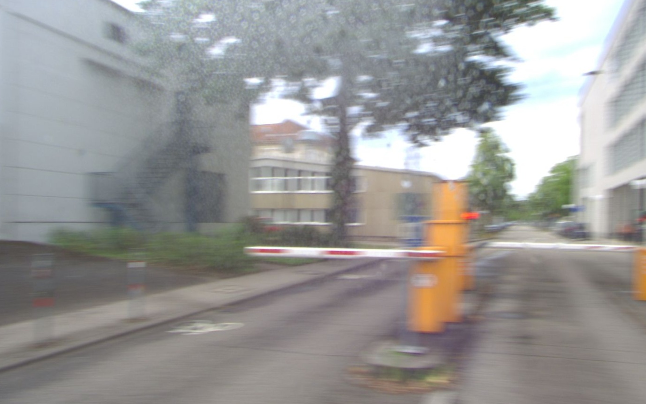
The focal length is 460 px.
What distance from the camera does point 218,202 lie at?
75.1ft

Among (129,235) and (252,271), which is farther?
(129,235)

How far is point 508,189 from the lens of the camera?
4624cm

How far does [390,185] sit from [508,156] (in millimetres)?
18129

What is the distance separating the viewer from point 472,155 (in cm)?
4595

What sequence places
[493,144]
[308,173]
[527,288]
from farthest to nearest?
[493,144]
[308,173]
[527,288]

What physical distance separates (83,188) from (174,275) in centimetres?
731

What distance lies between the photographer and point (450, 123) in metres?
20.4

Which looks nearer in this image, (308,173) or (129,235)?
(129,235)

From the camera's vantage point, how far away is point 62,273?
32.7ft

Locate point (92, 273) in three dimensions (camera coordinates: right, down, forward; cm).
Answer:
(-480, 145, 1019)

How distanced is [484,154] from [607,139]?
483 inches

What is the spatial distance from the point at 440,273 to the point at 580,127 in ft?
227

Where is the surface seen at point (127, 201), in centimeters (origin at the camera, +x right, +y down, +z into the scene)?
(-716, -1, 1791)

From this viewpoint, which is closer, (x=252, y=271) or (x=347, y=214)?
(x=252, y=271)

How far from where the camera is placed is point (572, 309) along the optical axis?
7.53 meters

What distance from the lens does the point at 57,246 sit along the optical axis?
41.9 feet

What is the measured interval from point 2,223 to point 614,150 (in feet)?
148

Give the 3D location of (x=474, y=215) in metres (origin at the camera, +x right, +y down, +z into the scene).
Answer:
(3.27, 0.28, 9.72)

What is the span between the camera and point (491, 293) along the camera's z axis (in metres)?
9.26

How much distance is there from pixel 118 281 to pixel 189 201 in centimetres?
1151

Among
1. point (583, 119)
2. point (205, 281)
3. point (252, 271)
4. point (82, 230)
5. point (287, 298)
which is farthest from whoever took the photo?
point (583, 119)

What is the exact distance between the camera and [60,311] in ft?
24.1
